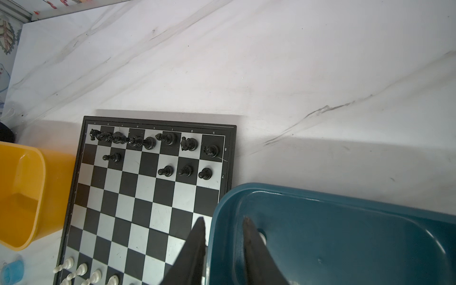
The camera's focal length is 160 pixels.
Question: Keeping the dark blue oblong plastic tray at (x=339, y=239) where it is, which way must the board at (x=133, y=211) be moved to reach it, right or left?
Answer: right

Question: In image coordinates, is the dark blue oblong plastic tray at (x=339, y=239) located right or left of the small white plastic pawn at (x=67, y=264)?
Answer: right

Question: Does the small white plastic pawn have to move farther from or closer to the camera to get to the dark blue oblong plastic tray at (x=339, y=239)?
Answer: closer

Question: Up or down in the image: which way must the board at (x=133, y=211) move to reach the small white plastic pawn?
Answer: down

